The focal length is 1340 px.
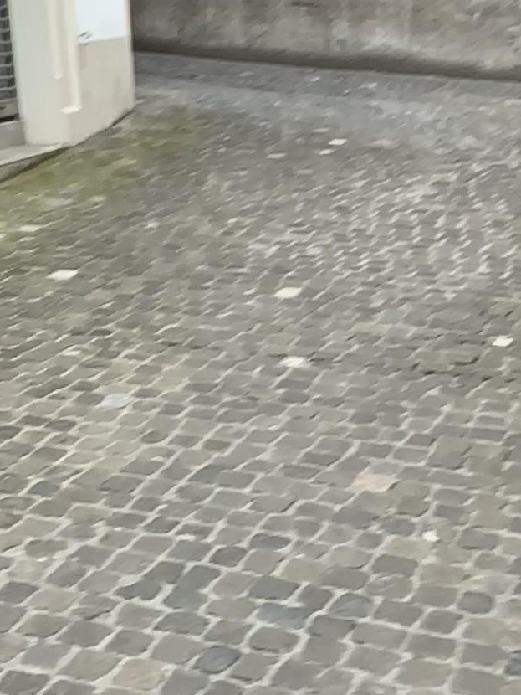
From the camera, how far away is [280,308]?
4985 millimetres

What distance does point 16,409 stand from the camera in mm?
4109

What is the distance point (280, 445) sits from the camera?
148 inches

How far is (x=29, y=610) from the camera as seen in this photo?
2939mm

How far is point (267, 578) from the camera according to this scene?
3.04 meters

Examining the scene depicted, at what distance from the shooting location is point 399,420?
12.9 feet

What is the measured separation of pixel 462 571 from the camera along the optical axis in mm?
3049
